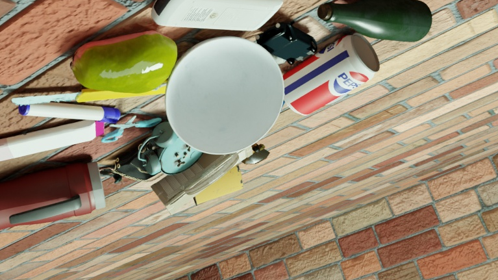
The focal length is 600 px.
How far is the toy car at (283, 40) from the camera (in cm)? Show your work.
Edge pixels: (270, 27), (304, 58)
Real size parallel to the image plane ≈ 5.7 cm
Size in the image = √((304 - 270)² + (58 - 27)²) = 46 px
Depth = focal length × real size / size in the image = 600 × 5.7 / 46 = 74.3 cm
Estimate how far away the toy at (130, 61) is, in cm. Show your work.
Edge pixels: (73, 73), (177, 54)
Real size parallel to the image plane ≈ 11.4 cm
Size in the image = √((177 - 73)² + (73 - 54)²) = 106 px
Depth = focal length × real size / size in the image = 600 × 11.4 / 106 = 64.5 cm
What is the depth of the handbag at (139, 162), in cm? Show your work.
Edge pixels: (113, 173), (156, 145)
Real size parallel to the image plane ≈ 8.7 cm
Size in the image = √((156 - 113)² + (173 - 145)²) = 51 px
Depth = focal length × real size / size in the image = 600 × 8.7 / 51 = 102.4 cm
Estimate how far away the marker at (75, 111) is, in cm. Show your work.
Edge pixels: (18, 107), (120, 116)
Real size parallel to the image plane ≈ 12.9 cm
Size in the image = √((120 - 18)² + (116 - 107)²) = 102 px
Depth = focal length × real size / size in the image = 600 × 12.9 / 102 = 75.9 cm
